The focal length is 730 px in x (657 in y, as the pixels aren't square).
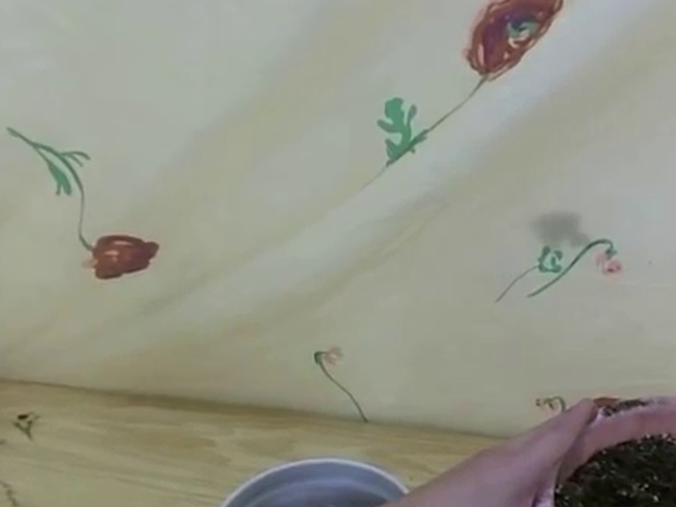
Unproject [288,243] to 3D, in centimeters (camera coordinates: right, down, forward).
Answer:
(-3.8, -0.8, 62.2)

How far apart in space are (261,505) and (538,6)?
0.41m

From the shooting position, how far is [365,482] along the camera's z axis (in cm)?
50.0

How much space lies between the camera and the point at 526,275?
58.0 centimetres

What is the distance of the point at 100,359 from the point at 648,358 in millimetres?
512

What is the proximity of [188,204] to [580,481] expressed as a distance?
15.37 inches

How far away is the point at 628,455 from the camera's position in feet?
1.45

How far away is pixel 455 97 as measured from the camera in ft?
1.70

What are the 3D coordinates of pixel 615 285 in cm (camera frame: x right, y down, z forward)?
(22.2, 2.5, 56.3)

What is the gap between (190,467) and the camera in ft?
2.17

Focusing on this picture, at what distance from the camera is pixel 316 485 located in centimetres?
50.6

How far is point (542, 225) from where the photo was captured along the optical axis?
55.1 centimetres

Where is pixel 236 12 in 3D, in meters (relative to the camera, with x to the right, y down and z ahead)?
(-0.062, -0.174, 0.540)

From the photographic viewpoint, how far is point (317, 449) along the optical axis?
2.237 ft

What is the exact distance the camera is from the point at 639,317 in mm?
572
